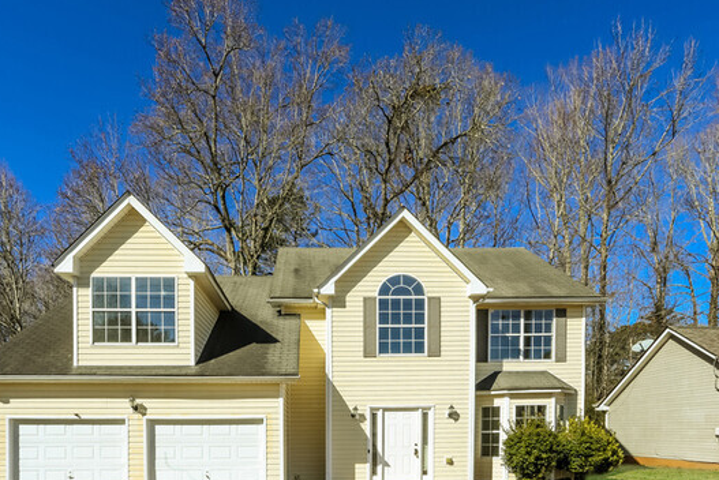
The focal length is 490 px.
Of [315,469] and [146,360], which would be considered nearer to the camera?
[146,360]

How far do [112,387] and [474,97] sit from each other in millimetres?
22409

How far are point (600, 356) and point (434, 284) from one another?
17.1 m

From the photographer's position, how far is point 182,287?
11037 millimetres

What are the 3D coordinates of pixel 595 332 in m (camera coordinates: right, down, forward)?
(11.97, 4.70, 25.38)

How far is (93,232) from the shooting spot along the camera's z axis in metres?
10.6

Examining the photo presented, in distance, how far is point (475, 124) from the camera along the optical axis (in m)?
25.8

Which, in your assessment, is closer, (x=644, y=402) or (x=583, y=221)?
(x=644, y=402)

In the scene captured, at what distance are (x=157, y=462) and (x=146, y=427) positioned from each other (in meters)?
0.83

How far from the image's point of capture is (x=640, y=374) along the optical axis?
20.1m

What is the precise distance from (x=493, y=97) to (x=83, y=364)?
22.5 metres

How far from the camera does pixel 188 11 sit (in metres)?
22.0

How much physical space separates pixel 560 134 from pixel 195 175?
18693mm

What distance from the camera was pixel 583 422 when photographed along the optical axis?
1321 cm

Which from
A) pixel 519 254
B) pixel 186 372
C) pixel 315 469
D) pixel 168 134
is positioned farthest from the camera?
pixel 168 134

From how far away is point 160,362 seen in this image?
35.5ft

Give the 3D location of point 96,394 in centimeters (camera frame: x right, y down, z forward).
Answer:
(-584, 343, 1045)

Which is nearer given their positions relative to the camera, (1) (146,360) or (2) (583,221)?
(1) (146,360)

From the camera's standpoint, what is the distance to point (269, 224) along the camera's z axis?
24033mm

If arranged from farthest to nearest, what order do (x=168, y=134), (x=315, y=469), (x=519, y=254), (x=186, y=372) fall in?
(x=168, y=134)
(x=519, y=254)
(x=315, y=469)
(x=186, y=372)

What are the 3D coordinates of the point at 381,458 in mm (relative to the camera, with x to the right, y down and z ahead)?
(540, 5536, 12222)

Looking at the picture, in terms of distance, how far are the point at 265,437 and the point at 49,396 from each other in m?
4.84

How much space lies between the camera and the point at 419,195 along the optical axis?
2652cm
